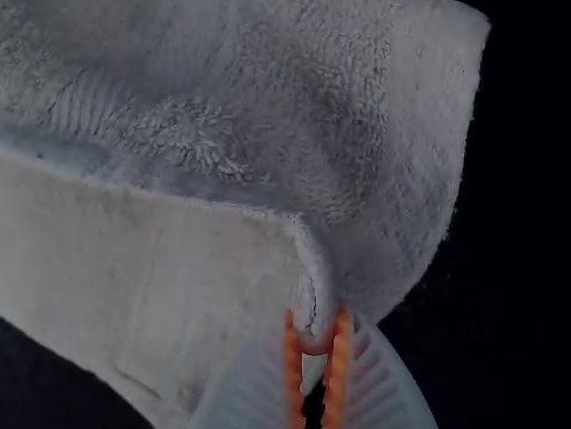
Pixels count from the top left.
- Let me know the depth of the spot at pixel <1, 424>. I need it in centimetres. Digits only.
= 26.7
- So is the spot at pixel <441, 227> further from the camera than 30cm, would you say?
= no
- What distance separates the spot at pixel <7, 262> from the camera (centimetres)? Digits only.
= 20.9
